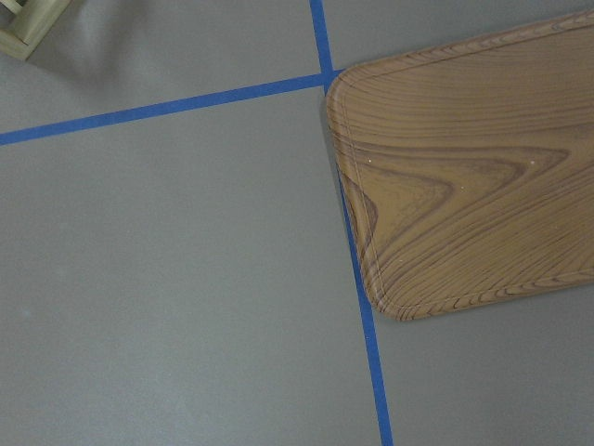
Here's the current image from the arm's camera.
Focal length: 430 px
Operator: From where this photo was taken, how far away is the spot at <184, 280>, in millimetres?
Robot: ~380 millimetres
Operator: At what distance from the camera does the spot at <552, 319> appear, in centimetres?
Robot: ~36.8 centimetres
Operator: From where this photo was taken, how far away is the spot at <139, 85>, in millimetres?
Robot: ~368 millimetres
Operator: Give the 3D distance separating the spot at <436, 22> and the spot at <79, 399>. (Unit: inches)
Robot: ~17.8 inches
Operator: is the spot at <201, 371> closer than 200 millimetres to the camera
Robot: No
